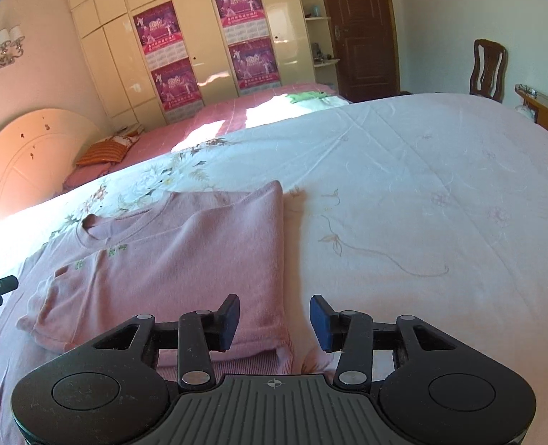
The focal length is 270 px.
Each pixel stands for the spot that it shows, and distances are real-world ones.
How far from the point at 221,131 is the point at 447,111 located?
111.1cm

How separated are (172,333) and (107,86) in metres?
2.869

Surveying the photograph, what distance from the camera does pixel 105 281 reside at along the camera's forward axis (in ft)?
0.872

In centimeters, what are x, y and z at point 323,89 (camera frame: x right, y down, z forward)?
(33.7, -91.1, 164.8)

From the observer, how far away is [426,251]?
210mm

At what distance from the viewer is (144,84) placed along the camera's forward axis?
6.926 ft

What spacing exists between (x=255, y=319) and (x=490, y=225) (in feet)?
0.812

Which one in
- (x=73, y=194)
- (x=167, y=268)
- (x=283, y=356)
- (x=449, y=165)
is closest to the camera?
(x=283, y=356)

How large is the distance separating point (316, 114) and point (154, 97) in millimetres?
2350

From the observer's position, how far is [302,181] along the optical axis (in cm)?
32.9

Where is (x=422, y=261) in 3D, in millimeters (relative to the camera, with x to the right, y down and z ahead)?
(128, 33, 203)

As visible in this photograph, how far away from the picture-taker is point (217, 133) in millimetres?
1293

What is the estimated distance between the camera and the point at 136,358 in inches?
2.31

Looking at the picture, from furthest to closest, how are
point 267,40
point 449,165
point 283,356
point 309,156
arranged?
point 267,40 > point 309,156 > point 449,165 > point 283,356

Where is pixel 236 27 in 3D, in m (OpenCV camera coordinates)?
(-0.339, -1.768, 1.927)

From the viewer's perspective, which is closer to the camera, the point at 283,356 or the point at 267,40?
the point at 283,356

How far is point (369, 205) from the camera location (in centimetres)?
27.0

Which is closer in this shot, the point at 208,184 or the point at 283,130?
the point at 208,184

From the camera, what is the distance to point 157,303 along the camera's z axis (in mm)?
229

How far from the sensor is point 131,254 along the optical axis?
0.968ft

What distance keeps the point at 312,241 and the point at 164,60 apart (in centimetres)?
256.1

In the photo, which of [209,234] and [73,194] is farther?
[73,194]

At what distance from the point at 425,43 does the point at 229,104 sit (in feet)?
7.429
